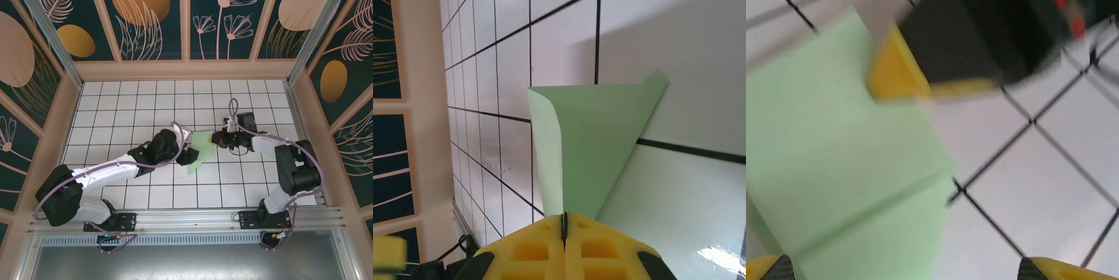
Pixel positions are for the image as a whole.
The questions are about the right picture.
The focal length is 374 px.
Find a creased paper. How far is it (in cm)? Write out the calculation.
Pixel: (837, 165)
Opposite edges: (777, 243), (943, 148)
Size in the image = √((943 − 777)² + (243 − 148)²) = 191 px
True size ≈ 9.9 cm
Distance = focal length × true size ÷ size in the image = 374 × 9.9 ÷ 191 = 19.4 cm
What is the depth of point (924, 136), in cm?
20.4
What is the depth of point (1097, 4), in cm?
16.7
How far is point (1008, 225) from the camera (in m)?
0.269
